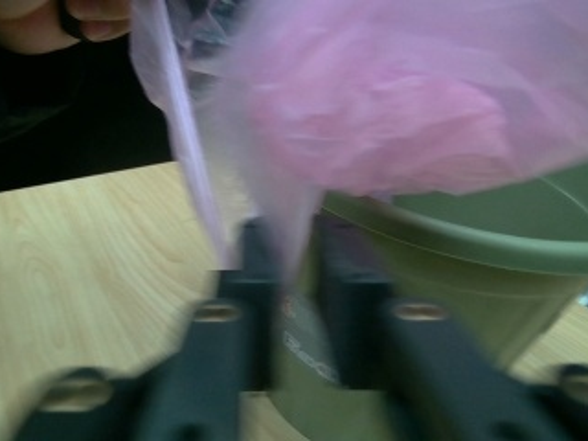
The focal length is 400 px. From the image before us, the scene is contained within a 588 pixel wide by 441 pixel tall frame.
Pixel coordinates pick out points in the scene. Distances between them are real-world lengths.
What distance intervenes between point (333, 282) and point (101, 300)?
0.321m

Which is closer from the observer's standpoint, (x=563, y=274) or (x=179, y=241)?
(x=563, y=274)

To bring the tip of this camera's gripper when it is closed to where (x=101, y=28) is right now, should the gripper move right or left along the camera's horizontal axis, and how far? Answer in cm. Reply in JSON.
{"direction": "left", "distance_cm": 10.0}

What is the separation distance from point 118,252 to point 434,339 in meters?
0.393

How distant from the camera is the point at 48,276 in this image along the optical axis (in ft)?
1.161

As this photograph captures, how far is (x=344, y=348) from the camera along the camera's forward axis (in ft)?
0.249

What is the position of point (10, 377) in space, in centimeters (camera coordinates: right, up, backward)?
(-20.3, -11.3, -26.8)

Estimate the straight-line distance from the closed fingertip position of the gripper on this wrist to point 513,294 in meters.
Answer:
0.101

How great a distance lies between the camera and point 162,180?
0.533 meters

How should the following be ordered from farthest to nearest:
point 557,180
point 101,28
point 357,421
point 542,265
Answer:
1. point 557,180
2. point 357,421
3. point 101,28
4. point 542,265

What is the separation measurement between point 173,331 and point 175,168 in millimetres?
303

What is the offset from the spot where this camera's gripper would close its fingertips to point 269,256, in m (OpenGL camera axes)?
(-0.005, -0.001, 0.026)

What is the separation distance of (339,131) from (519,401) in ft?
0.219

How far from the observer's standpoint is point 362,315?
0.076 meters

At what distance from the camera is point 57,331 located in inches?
12.11

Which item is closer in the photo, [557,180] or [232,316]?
[232,316]

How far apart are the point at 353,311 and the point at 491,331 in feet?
0.416

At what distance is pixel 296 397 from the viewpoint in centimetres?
26.1

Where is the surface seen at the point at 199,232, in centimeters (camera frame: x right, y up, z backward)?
(-10.9, -1.4, -44.9)

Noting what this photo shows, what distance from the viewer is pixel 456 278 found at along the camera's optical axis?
15.4 centimetres

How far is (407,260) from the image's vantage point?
155mm

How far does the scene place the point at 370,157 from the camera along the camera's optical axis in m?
0.102

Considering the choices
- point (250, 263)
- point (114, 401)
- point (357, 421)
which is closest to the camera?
point (114, 401)

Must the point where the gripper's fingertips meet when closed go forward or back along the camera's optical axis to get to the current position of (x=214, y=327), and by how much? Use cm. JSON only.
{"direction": "back", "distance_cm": 4.8}

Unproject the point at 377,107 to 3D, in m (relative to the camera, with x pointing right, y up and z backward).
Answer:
(0.020, 0.027, -0.097)

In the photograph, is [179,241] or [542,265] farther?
[179,241]

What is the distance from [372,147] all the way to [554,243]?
9.0cm
